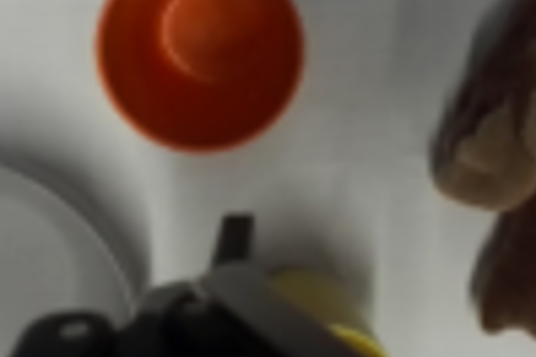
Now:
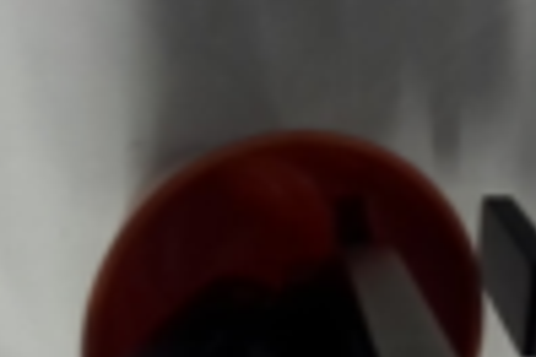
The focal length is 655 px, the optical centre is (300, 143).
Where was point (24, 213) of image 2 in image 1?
out of view
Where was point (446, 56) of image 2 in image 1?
out of view
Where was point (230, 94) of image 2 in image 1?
out of view
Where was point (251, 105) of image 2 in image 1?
out of view
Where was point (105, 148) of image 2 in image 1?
out of view
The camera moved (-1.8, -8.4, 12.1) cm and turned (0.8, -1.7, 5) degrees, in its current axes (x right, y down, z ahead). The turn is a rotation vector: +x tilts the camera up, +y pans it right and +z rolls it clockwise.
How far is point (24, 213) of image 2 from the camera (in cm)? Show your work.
Same point in image 1: out of view, so can't triangulate
Depth by eye ≈ 19.8 cm
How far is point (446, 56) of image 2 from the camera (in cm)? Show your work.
Same point in image 1: out of view, so can't triangulate
Depth by eye ≈ 19.6 cm
